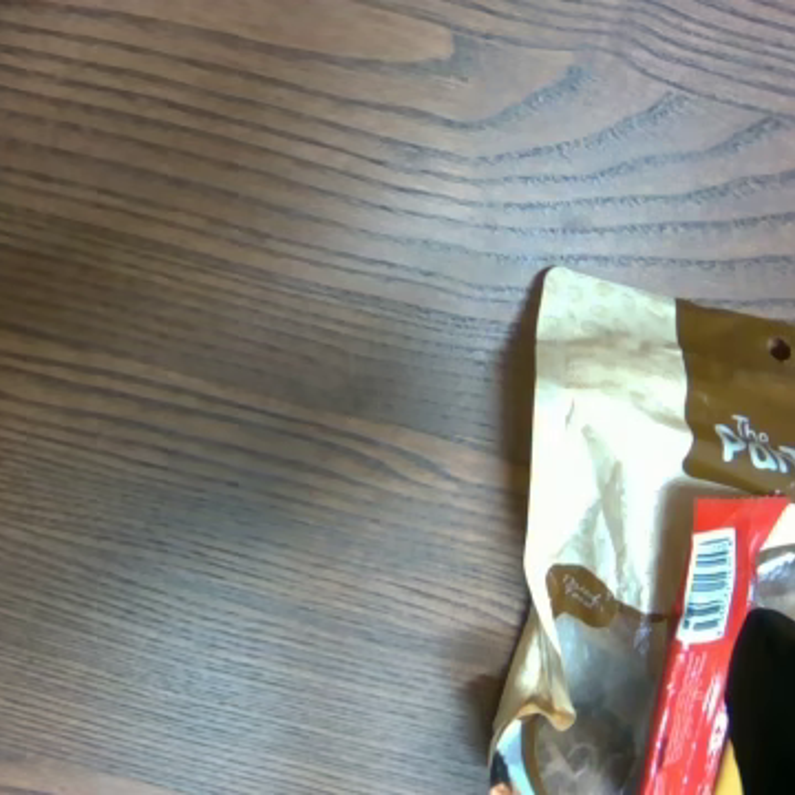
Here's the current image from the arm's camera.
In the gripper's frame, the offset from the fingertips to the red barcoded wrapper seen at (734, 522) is 0.118 m to the right, 0.046 m down and 0.093 m forward.
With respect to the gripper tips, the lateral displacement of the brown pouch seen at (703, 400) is 0.116 m to the right.
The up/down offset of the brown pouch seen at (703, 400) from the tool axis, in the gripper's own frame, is 0.021 m down.
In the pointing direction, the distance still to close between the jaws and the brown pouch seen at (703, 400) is 0.119 m.
